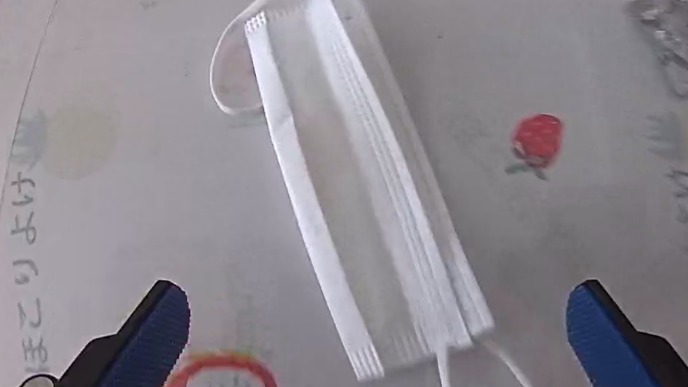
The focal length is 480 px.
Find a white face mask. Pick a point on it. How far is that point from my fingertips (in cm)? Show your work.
Where the fingertips would meet: at (376, 292), depth: about 13.1 cm
White face mask: at (395, 278), depth: about 14.8 cm
Ahead = object depth - fingertip depth = 14.8 - 13.1 = 1.7 cm
Right of the fingertips: about 0.6 cm
Down from the fingertips: about 0.0 cm
Total distance = sqrt(ahead^2 + right^2 + down^2) = sqrt(1.7^2 + 0.6^2 + 0.0^2) = 1.8 cm
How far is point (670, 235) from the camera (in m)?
0.165
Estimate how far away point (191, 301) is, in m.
0.145
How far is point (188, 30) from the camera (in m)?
0.173
